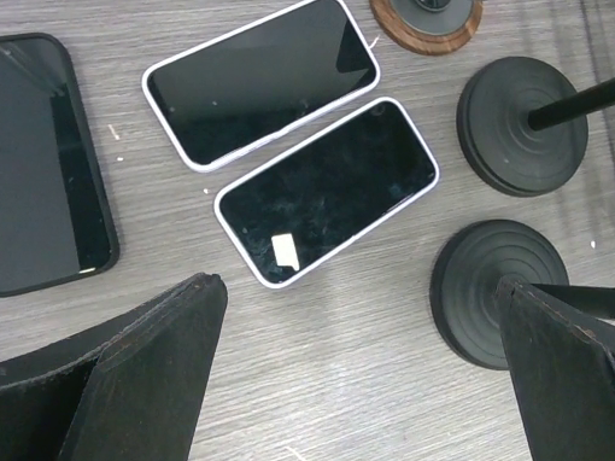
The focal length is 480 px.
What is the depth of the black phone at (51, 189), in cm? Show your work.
Physical size ≈ 15.1 cm
Endpoints: (51, 36), (51, 286)
Size in pixels = 286 - 36 = 250 px
Depth = focal length · physical size / size in pixels = 480 · 15.1 / 250 = 29.0 cm
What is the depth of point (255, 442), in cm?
30.4
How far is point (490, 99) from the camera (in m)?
0.356
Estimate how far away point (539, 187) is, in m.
0.362
